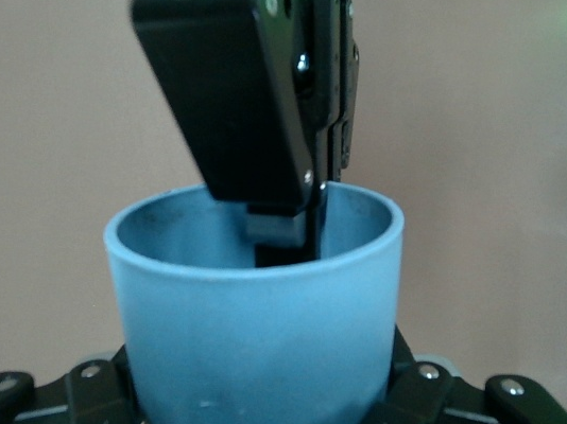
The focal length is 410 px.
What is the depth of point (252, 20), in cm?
8.4
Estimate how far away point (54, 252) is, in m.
0.44
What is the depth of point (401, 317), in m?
0.47
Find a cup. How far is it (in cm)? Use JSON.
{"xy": [241, 348], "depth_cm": 7.8}
